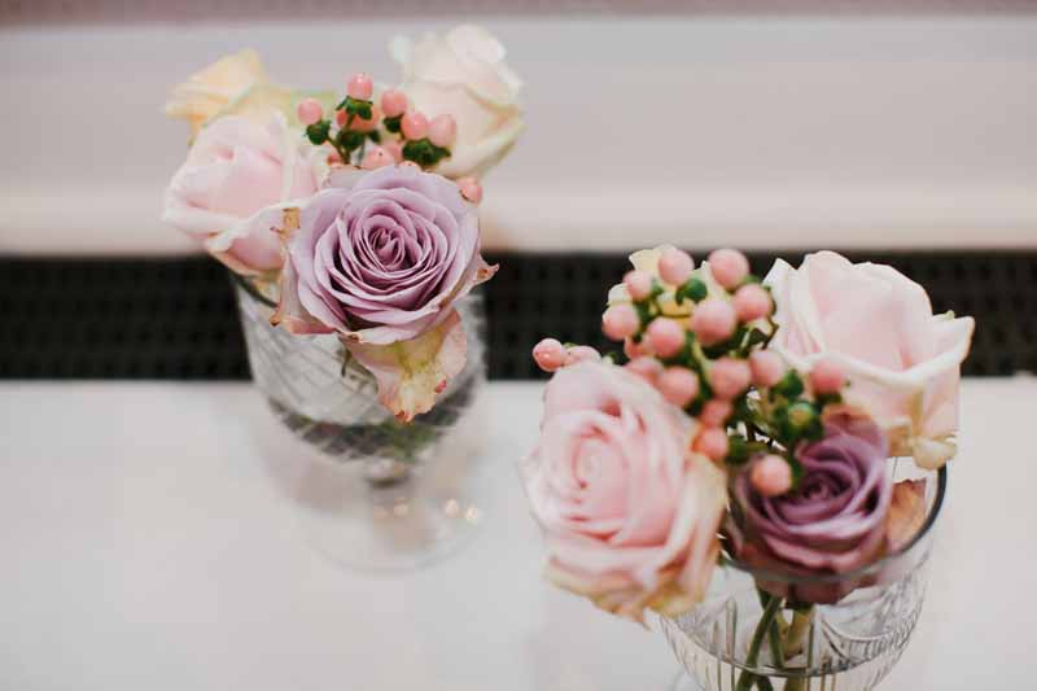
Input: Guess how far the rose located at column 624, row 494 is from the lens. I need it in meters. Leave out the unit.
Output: 0.446
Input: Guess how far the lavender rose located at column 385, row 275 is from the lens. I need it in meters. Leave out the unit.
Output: 0.508
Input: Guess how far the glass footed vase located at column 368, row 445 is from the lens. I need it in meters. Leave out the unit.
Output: 0.616
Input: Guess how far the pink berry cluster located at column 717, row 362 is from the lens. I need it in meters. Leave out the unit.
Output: 0.453
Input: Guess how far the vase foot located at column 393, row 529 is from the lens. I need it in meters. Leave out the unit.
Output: 0.671
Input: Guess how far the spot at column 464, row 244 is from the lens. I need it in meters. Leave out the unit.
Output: 0.516
